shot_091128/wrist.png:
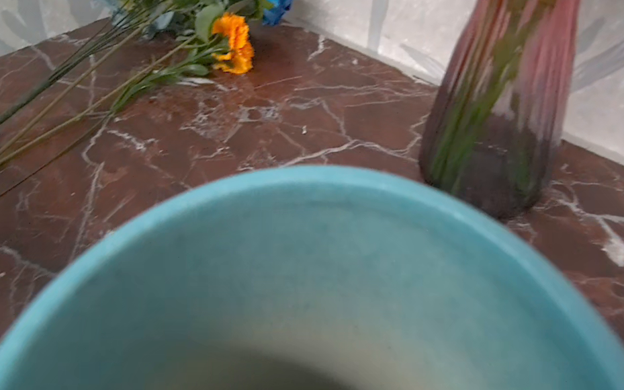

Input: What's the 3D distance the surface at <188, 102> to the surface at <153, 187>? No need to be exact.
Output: 13 cm
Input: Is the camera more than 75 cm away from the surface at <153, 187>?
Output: no
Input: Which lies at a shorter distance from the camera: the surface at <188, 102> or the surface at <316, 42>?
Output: the surface at <188, 102>
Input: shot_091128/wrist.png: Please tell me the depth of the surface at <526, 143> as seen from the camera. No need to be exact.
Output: 33 cm
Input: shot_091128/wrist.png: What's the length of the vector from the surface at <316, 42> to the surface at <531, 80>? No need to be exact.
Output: 34 cm
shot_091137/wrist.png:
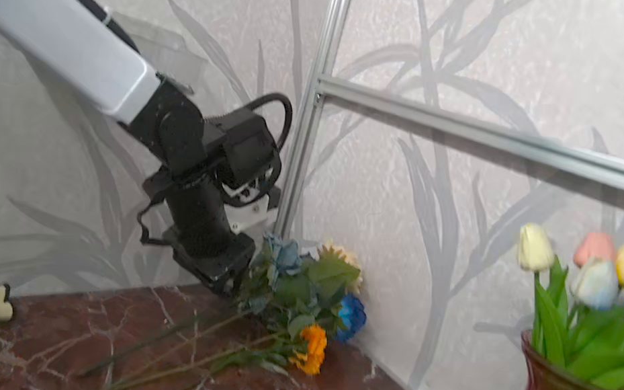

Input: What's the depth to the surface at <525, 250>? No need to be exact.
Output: 46 cm
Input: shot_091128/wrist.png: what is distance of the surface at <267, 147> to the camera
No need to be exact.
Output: 44 cm
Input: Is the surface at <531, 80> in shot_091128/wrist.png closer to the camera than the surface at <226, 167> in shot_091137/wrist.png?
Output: yes
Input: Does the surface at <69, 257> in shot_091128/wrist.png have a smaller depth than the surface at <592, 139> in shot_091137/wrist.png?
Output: yes
